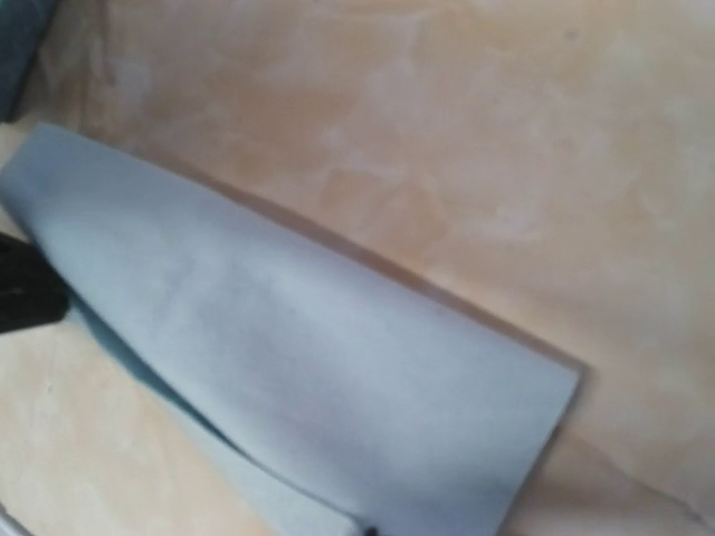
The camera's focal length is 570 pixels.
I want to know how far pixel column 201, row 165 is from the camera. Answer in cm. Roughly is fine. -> Somewhere near 12 cm.
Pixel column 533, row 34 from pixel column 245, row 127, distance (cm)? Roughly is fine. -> The distance is about 6 cm.
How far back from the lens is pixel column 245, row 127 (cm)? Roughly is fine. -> I'd estimate 12 cm.
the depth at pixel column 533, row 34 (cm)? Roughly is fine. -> Roughly 9 cm.
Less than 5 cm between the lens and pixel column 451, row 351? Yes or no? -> No.
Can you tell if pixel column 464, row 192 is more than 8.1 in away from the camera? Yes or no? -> No.
